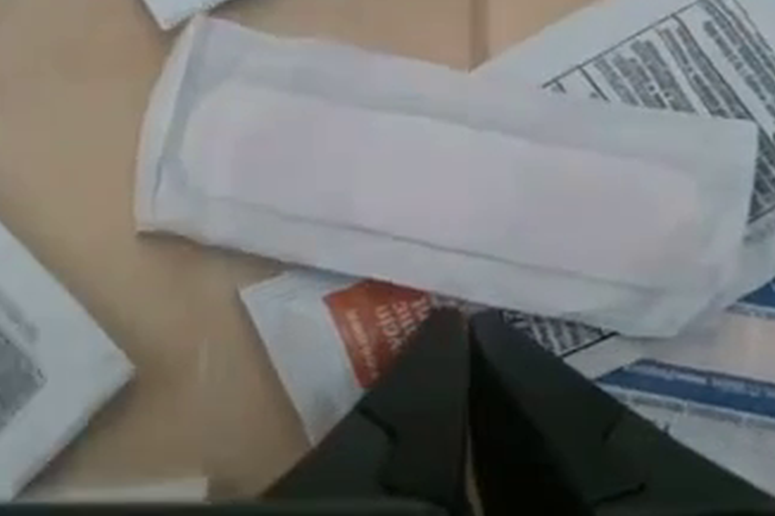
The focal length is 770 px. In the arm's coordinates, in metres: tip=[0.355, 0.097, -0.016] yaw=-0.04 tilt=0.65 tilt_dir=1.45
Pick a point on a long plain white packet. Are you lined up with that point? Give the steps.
Long plain white packet: at (440, 196)
Where the gripper would land, going straight down: (464, 347)
Gap right in the picture ≈ -0.004 m
Gap up in the picture ≈ 0.023 m
Picture right, in the arm's axes = (cos(yaw), sin(yaw)) = (cos(-0.04), sin(-0.04)) = (0.999, -0.040)
Picture up, in the arm's axes = (-sin(yaw), cos(yaw)) = (0.040, 0.999)
Move = gap right · picture right + gap up · picture up = -0.004 · (0.999, -0.040) + 0.023 · (0.040, 0.999) = (-0.003, 0.023) m
New position = tip + move = (0.355, 0.097) + (-0.003, 0.023) = (0.352, 0.120) m
Length of the move = √((-0.003)² + 0.023²) = 0.023 m
Lined up (within 0.02 m)? 0.023 ≥ 0.02, so no
